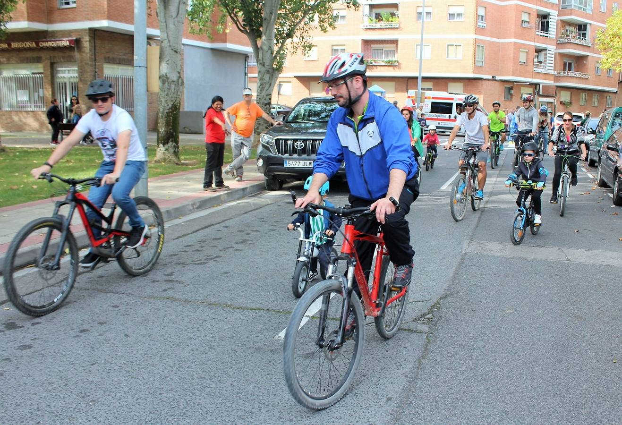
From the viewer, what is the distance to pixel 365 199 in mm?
3877

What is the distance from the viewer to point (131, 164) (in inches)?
227

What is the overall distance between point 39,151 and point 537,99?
165 ft

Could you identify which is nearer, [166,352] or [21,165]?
[166,352]

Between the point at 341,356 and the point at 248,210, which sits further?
the point at 248,210

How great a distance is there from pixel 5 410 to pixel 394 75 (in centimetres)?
5193

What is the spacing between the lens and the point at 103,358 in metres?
4.04

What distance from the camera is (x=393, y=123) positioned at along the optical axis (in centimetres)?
353

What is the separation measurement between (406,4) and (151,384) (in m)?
52.2

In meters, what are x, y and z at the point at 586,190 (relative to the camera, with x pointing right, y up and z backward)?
(6.45, 0.52, -13.75)

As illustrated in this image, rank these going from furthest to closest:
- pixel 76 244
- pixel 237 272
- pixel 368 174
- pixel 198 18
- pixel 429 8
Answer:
pixel 429 8 → pixel 198 18 → pixel 237 272 → pixel 76 244 → pixel 368 174

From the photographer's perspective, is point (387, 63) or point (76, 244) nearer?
point (76, 244)

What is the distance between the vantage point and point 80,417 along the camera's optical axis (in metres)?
3.24

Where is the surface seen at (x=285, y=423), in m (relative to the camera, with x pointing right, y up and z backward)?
(-0.14, -1.15, -3.21)

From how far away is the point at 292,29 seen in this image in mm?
24125

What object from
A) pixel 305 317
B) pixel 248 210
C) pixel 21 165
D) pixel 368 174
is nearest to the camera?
pixel 305 317

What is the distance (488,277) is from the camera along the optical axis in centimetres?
623

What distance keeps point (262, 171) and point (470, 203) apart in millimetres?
4171

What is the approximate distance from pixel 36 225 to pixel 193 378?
1980 mm

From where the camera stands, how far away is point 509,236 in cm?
835

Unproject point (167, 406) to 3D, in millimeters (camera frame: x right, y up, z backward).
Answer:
(-822, -1117, -3379)

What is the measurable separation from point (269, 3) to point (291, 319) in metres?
18.6

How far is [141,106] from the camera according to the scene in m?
9.00
